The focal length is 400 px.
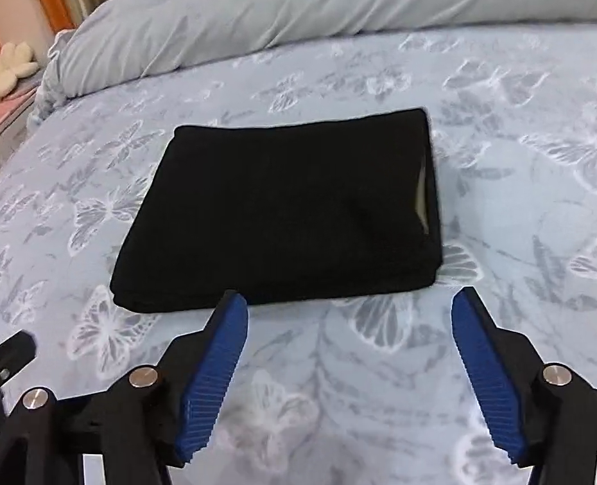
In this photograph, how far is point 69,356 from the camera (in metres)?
0.35

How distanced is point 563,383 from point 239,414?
0.792ft

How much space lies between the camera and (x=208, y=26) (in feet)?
2.61

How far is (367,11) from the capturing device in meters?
0.67

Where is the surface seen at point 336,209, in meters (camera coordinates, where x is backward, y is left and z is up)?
(-0.310, -0.030, 0.025)

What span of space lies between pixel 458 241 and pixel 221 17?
755mm

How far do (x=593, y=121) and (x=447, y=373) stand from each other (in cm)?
35.2

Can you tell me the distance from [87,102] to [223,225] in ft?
2.80

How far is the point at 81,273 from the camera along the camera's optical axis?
430mm

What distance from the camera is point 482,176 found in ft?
1.16

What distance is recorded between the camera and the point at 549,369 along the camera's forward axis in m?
0.07

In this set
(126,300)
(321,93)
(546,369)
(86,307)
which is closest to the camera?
(546,369)

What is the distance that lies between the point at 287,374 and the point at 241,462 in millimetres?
74

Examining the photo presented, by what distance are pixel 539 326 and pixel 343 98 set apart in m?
0.41

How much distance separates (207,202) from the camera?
36.0 cm

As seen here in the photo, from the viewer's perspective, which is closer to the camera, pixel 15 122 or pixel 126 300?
pixel 126 300

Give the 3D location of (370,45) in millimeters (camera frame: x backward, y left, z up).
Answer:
(-656, -125, 358)

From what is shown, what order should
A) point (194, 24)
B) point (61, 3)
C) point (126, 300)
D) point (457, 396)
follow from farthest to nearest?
point (61, 3), point (194, 24), point (126, 300), point (457, 396)

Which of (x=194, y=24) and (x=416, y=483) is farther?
(x=194, y=24)

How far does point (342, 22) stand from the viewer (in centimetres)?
69.7

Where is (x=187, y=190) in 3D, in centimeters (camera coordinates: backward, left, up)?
(-38.0, 11.0, 4.9)

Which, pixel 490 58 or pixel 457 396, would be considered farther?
pixel 490 58

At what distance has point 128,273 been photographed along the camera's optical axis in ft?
1.11
